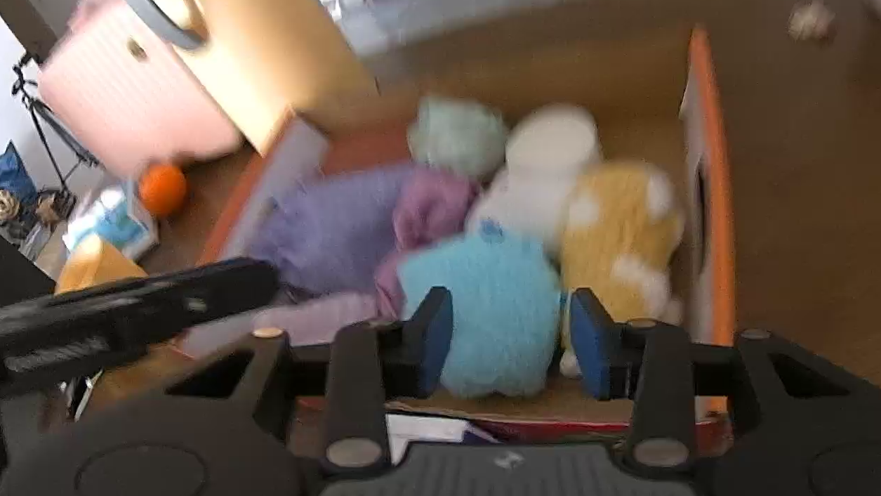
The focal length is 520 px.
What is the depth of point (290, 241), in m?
0.346
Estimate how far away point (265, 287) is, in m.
0.174
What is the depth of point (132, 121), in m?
0.512
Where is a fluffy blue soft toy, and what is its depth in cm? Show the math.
Pixel: (502, 285)
Edge pixels: (474, 234), (492, 393)
Size in the image = √((492 − 474)² + (393 − 234)²) = 160 px
Real size ≈ 7.7 cm
Distance = focal length × real size ÷ size in the image = 520 × 7.7 ÷ 160 = 25.0 cm
